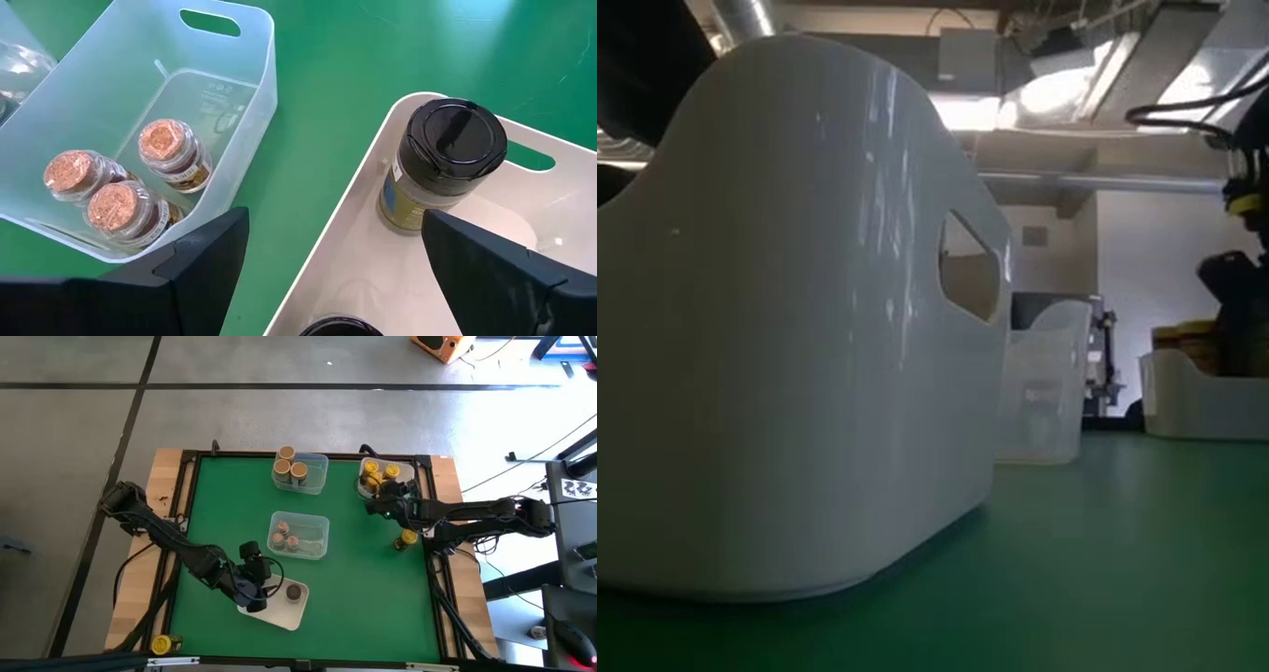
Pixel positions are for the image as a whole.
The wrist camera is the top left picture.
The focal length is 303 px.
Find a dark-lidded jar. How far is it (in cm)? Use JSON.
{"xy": [443, 163], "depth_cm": 13.3}
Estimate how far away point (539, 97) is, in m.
0.269
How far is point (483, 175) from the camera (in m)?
0.131
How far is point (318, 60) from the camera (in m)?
0.304
